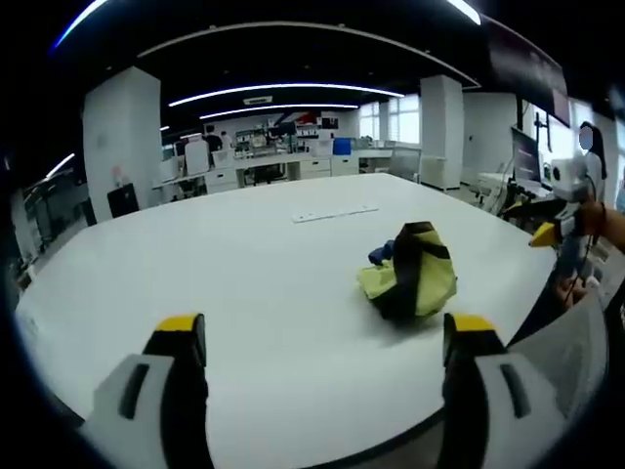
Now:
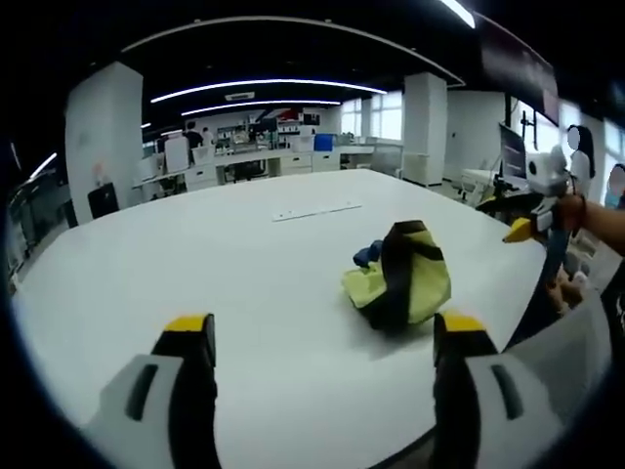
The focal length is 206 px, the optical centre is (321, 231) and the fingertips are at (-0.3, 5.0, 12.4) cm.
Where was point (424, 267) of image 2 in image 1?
[431, 264]
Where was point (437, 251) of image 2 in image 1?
[443, 250]
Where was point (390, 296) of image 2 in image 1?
[399, 289]
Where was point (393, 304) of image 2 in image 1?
[402, 297]
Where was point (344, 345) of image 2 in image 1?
[354, 334]
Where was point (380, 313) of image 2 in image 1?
[390, 304]
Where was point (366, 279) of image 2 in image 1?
[379, 274]
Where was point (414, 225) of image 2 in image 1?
[422, 225]
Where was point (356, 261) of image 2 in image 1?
[371, 259]
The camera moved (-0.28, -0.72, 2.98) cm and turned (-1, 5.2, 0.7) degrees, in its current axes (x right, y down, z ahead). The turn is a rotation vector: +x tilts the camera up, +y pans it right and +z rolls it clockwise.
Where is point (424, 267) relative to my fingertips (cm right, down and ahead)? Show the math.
Match in image 1: (431, 264)
Lens distortion: too large to triangulate
Estimated depth ~ 24.0 cm
Right of the camera ~ 13.3 cm
Down from the camera ~ 4.6 cm
Offset = (right, down, depth) - fingertips = (13.3, 4.6, 24.0) - (-0.3, 5.0, 12.4) = (13.6, -0.4, 11.6) cm
Would the fingertips close on that exact spot? no
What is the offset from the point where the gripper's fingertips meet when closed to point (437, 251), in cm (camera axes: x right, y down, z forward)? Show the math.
Match in image 1: (443, 250)
Lens distortion: too large to triangulate
Estimated depth ~ 23.8 cm
Right of the camera ~ 15.1 cm
Down from the camera ~ 2.7 cm
Offset = (right, down, depth) - fingertips = (15.1, 2.7, 23.8) - (-0.3, 5.0, 12.4) = (15.4, -2.3, 11.4) cm
Would the fingertips close on that exact spot? no
